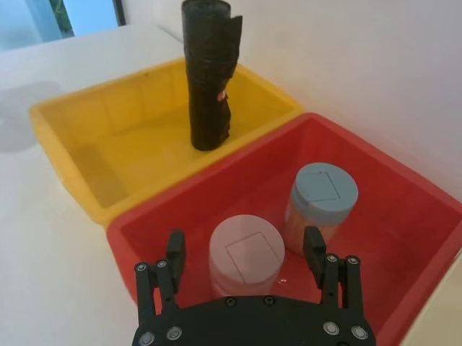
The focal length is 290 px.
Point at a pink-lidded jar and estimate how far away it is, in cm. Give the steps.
Position in the image: (246, 254)
Edge pixels: (208, 255), (284, 255)
Size in pixels = 284 - 208 = 76 px
Real size ≈ 5.0 cm
Depth = focal length · real size / size in pixels = 290 · 5.0 / 76 = 19.1 cm
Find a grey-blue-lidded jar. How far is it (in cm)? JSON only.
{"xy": [322, 192], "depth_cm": 22.2}
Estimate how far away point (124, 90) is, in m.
0.348
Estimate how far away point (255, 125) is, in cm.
38.1
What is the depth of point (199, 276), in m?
0.254
